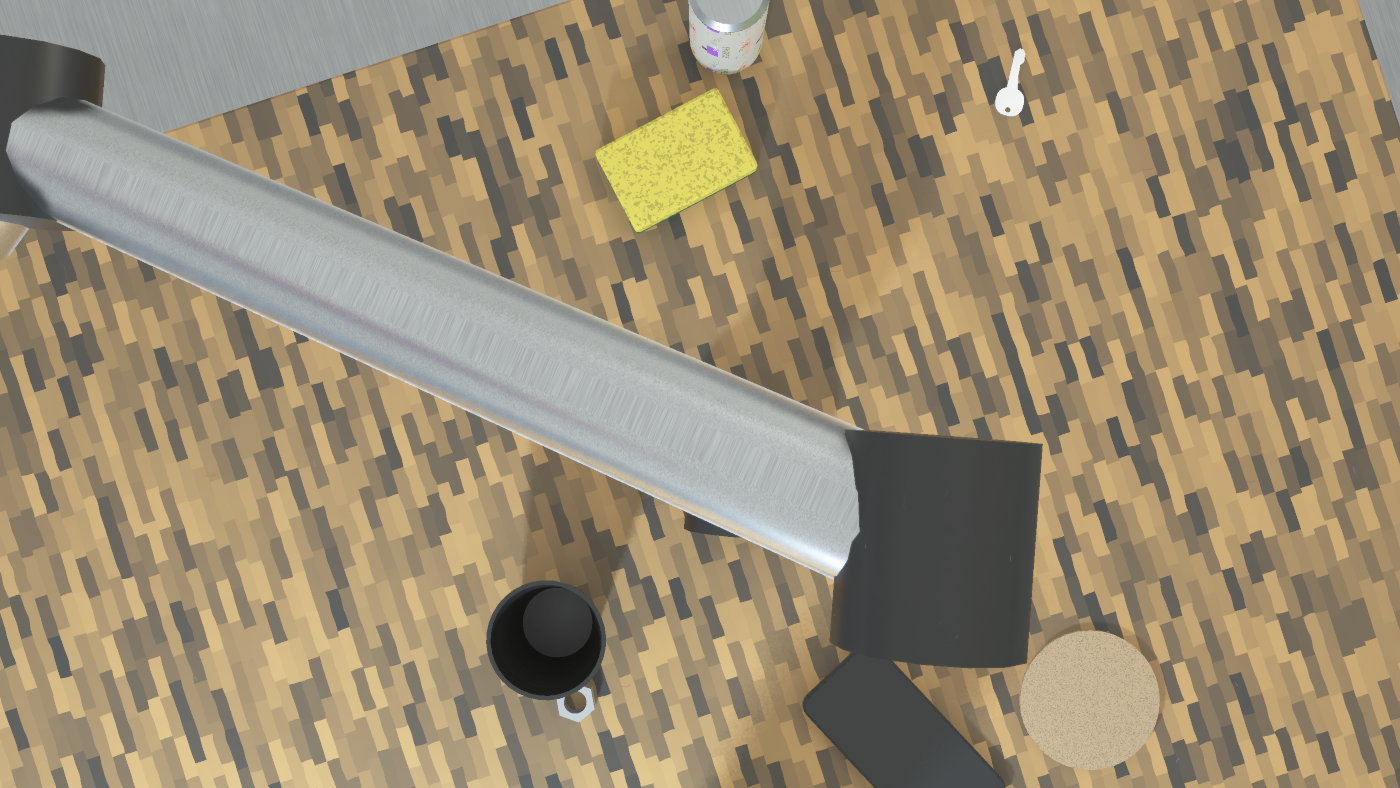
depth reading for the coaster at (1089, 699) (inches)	43.1
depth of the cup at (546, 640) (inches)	43.1
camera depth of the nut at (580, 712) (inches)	42.7
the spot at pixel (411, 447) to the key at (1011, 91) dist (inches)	20.1
